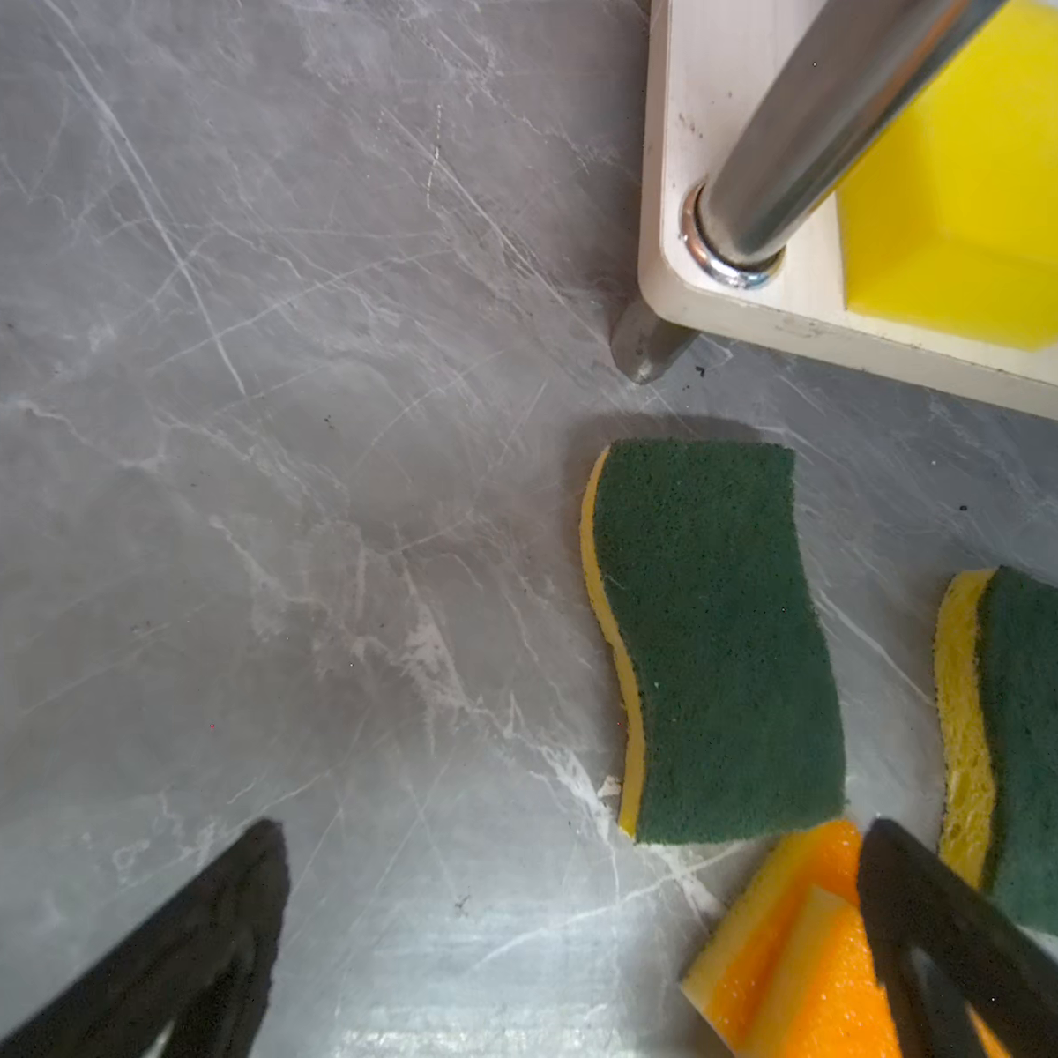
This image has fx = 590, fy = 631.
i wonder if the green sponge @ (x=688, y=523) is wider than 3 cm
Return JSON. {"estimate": true}
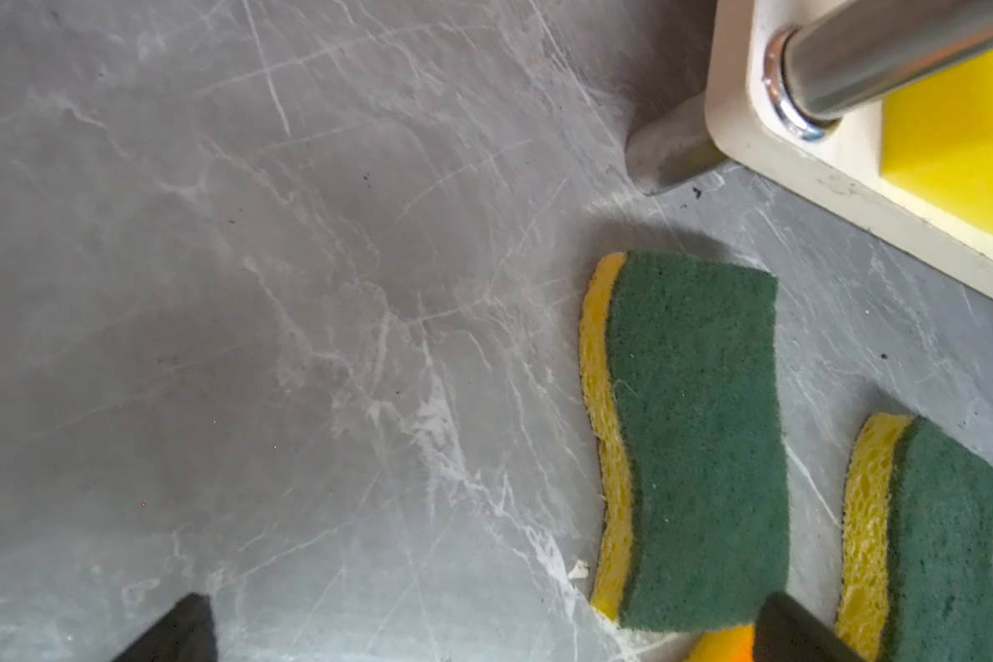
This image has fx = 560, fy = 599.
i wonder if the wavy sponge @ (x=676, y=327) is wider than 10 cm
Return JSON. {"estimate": false}
